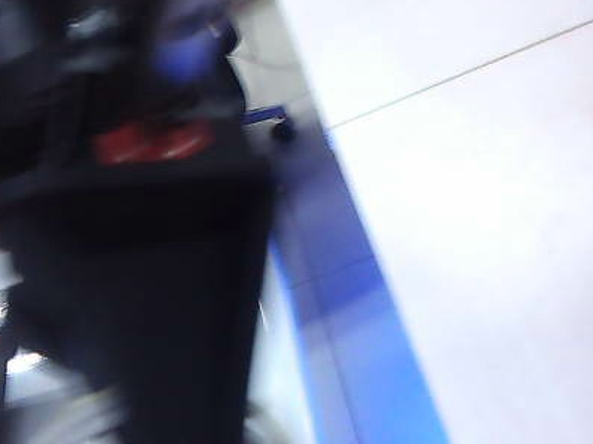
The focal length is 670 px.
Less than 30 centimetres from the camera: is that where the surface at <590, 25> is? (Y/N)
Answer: N.
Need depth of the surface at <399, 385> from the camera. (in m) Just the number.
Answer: 1.272
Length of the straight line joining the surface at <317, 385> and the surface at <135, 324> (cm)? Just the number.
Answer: 122.3
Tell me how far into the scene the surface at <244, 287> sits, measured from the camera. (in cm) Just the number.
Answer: 13.9
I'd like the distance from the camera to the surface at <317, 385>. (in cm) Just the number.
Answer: 131.9
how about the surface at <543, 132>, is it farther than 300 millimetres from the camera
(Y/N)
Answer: Y.
